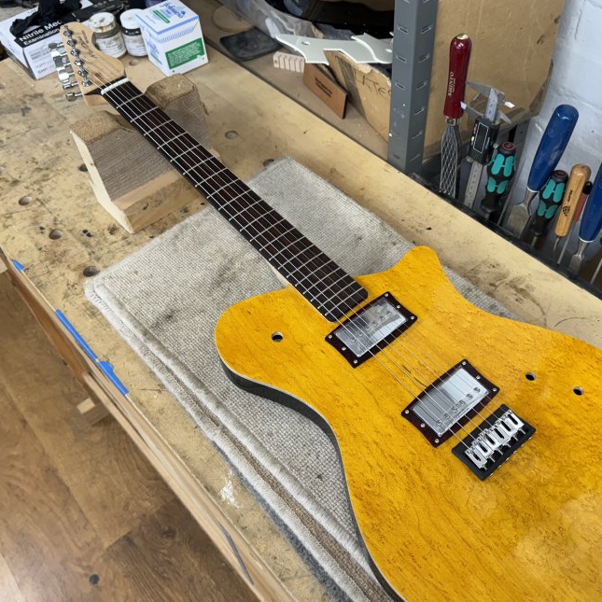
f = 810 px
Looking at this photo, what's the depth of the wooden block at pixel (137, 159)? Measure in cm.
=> 114.8 cm
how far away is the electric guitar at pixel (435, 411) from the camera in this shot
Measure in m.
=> 0.870 m
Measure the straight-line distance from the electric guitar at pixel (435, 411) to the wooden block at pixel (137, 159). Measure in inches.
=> 22.7 in
